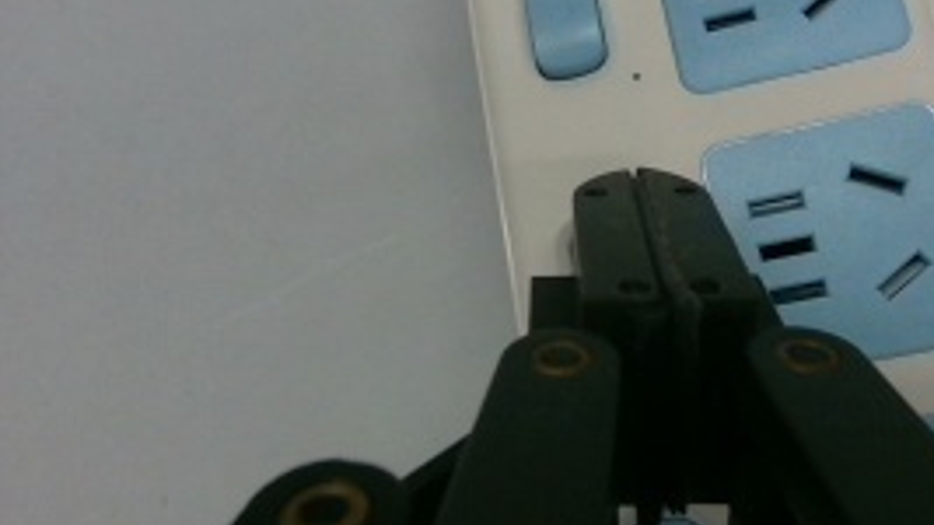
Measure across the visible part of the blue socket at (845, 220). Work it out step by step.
True size ~ 3.4 cm
Opposite edges: (816, 123), (886, 357)
Size in the image = sqrt((886 - 816)**2 + (357 - 123)**2) = 244 px
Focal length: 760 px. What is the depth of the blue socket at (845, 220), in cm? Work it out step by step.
Distance = focal length * true size / size in the image = 760 * 3.4 / 244 = 10.6 cm
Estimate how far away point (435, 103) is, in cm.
15.4
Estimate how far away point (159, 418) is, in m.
0.15
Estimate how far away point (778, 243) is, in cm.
10.7
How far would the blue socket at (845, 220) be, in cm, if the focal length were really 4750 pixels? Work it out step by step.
Distance = focal length * true size / size in the image = 4750 * 3.4 / 244 = 66.2 cm
